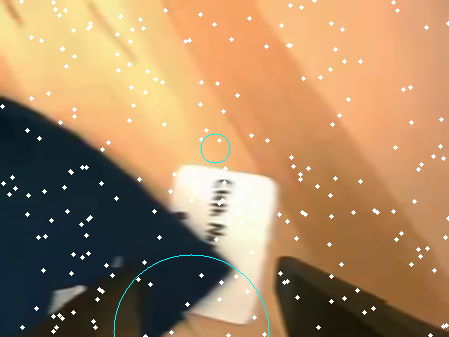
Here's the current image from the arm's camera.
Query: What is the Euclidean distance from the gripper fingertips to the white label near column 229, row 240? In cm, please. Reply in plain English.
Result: roughly 1.9 centimetres
